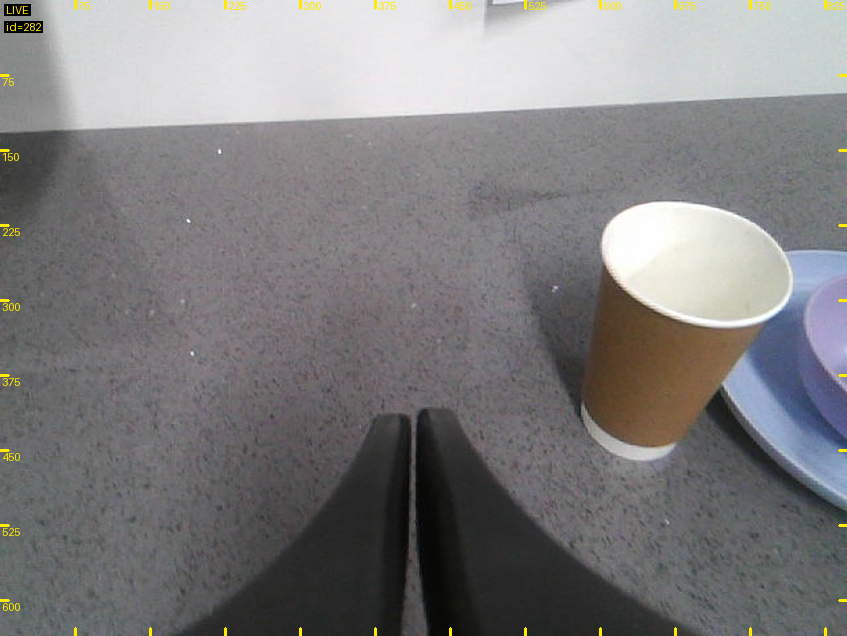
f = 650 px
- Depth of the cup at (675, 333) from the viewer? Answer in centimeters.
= 29.6
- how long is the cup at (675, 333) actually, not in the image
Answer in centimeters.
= 13.3
